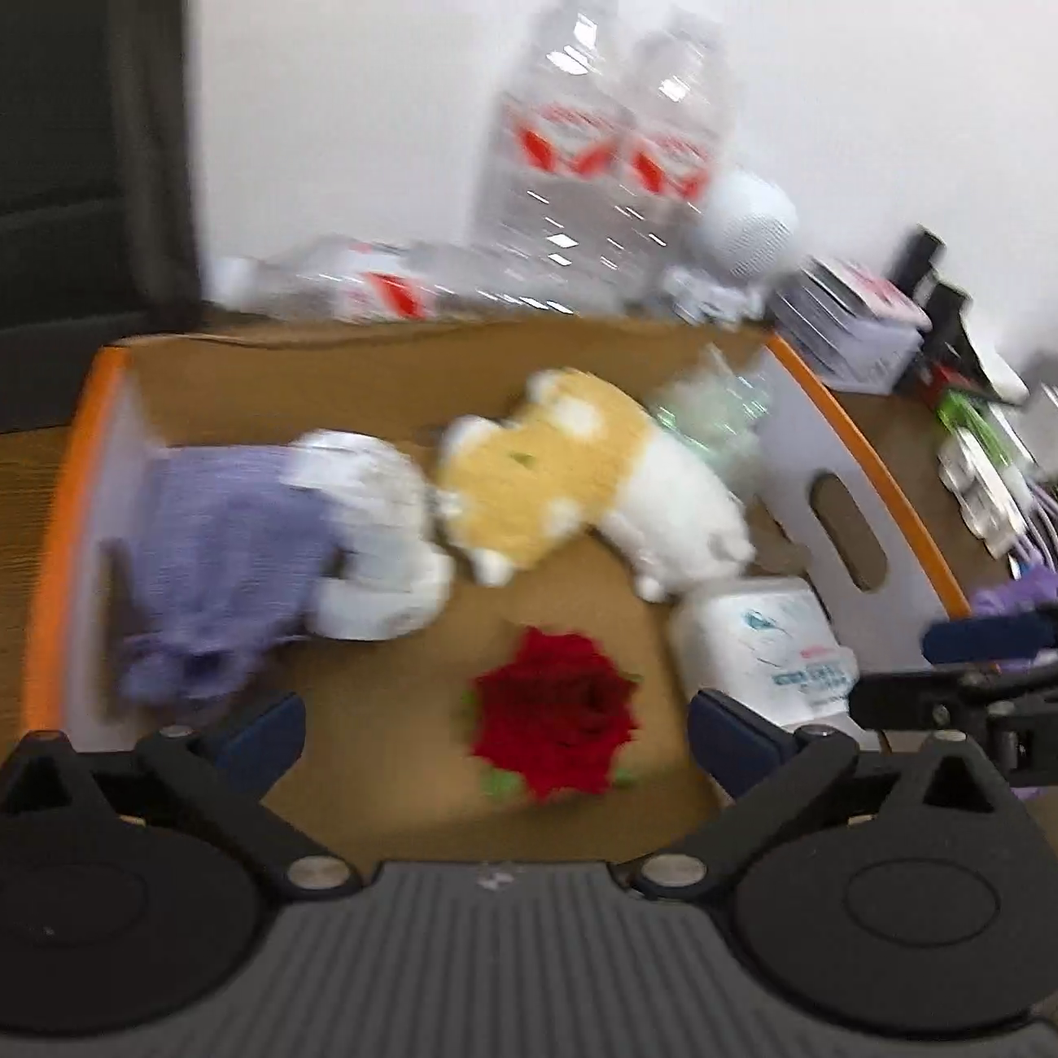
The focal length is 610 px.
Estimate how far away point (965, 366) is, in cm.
45.3
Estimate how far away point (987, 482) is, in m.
0.349
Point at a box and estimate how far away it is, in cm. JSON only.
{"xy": [386, 780], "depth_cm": 19.5}
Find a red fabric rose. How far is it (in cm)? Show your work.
Position in the image: (553, 710)
Edges: (493, 670), (614, 753)
Apparent size = √((614 − 493)² + (753 − 670)²) = 147 px
Real size ≈ 5.1 cm
Distance from the camera = focal length × real size ÷ apparent size = 610 × 5.1 ÷ 147 = 21.2 cm
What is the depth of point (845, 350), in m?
0.387
